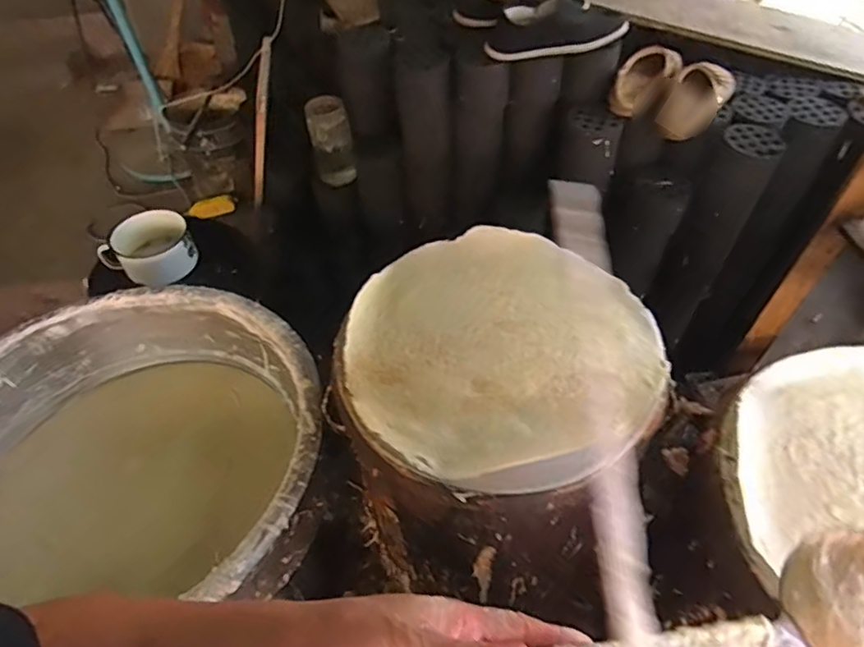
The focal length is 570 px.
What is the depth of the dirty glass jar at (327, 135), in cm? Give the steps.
Edge pixels: (322, 95), (340, 186)
Real span ~ 19.4 cm
Apparent span = sqrt((340 - 322)**2 + (186 - 95)**2) = 93 px
Depth = focal length * real span / apparent span = 570 * 19.4 / 93 = 118.9 cm
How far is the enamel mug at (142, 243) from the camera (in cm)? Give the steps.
Edge pixels: (96, 251), (198, 251)
Real span ~ 20.3 cm
Apparent span = 198 - 96 = 102 px
Depth = focal length * real span / apparent span = 570 * 20.3 / 102 = 113.4 cm
